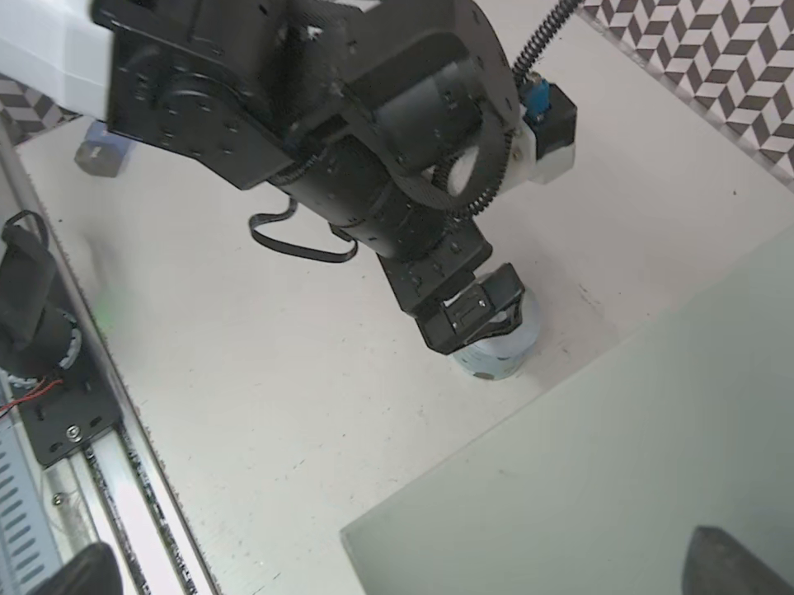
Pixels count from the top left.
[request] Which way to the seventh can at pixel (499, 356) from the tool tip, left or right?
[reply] right
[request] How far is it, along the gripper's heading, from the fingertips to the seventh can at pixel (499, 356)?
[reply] approx. 32.3 cm
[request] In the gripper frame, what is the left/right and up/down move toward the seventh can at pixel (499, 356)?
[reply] right: 10.2 cm / down: 18.8 cm
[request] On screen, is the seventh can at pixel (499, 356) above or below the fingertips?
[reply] above
